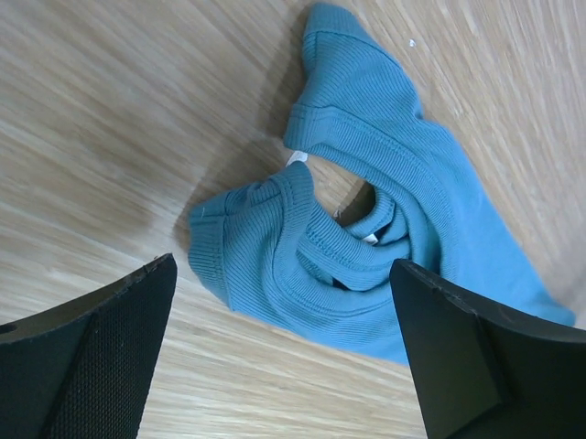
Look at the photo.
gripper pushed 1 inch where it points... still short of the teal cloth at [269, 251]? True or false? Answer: False.
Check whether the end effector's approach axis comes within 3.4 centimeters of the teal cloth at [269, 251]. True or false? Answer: True.
